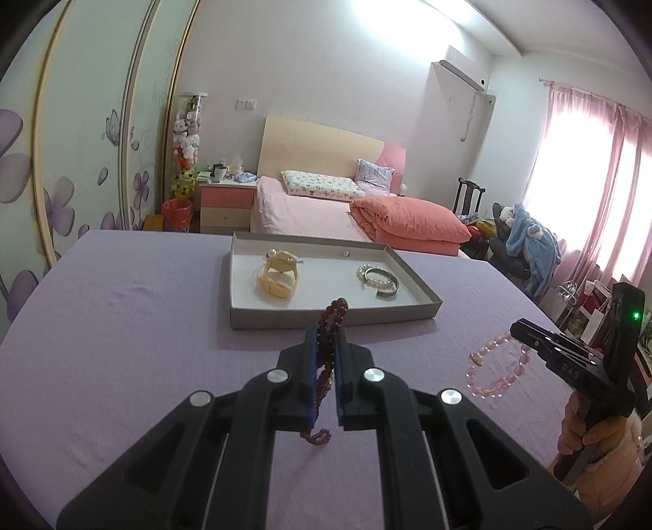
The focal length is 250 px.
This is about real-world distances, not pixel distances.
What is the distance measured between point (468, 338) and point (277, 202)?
1.519 m

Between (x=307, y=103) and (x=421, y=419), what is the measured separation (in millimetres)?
2434

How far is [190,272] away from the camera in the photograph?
1.172 ft

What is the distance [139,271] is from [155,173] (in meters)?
1.875

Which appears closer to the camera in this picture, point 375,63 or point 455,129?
point 375,63

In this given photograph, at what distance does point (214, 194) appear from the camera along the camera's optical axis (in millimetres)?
1817

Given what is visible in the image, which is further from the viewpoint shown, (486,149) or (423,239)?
(486,149)

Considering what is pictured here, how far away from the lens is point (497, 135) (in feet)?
7.590

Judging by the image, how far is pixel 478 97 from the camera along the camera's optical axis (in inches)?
90.31

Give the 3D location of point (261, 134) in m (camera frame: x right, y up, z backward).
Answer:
(-0.569, 1.184, -1.980)

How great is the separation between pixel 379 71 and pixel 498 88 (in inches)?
72.12

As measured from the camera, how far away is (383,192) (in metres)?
2.318

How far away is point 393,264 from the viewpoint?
51.9 centimetres

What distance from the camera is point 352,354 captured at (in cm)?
8.8

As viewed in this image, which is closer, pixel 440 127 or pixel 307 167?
pixel 307 167

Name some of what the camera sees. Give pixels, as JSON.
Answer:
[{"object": "pink-curtained window", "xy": [587, 196]}]

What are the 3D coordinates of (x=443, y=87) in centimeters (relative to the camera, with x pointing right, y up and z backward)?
(139.5, 210.3, -214.3)

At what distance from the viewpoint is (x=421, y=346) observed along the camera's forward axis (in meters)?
0.336
